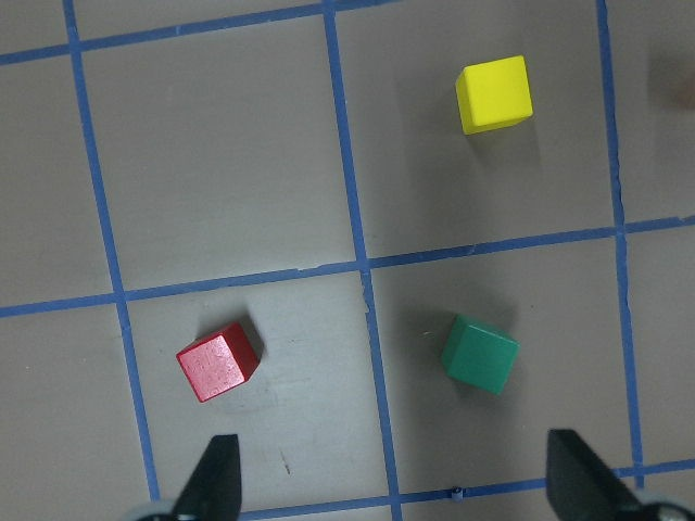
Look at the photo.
If a robot correctly reported which side of the red block seen at <220, 360> the yellow cube seen at <493, 92> is on, what did it report, left or right? -> right
To move the view from the green cube seen at <479, 355> over to the red block seen at <220, 360>, should the frame pan left or right? -> left
In a Cartesian frame with y pointing up over the image, would subtracting the y of the yellow cube seen at <493, 92> from the y of the green cube seen at <479, 355> give a positive or negative number? -> negative
